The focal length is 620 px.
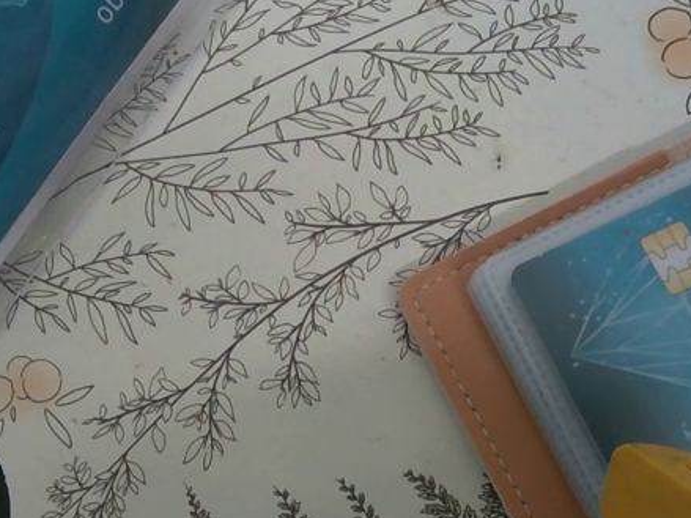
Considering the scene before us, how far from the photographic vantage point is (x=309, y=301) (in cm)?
12.8

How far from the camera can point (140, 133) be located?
13.6 centimetres

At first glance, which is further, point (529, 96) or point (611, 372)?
point (529, 96)

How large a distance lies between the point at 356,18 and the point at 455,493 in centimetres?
10.2

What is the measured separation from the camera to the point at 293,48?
0.138 meters

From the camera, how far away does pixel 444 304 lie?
4.84 inches

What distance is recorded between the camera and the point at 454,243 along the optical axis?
0.129 meters

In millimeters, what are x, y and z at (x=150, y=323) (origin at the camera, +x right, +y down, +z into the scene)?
(-41, 14, 128)

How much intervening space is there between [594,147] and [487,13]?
0.037m

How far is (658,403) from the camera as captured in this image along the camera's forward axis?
4.39 inches

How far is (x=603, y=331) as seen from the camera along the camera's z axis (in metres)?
0.114

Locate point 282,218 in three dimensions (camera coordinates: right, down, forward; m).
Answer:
(-0.014, -0.009, 0.131)

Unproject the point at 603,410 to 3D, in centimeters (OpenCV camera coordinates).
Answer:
(4.4, 2.6, 11.2)

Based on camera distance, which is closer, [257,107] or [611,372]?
[611,372]

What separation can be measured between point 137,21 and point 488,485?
4.62 inches

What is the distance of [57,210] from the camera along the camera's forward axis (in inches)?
5.20

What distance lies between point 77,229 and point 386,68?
7.7 centimetres

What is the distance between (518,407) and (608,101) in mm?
65

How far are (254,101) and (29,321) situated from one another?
0.228ft

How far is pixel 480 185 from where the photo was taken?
130 millimetres

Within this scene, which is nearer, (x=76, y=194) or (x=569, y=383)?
(x=569, y=383)
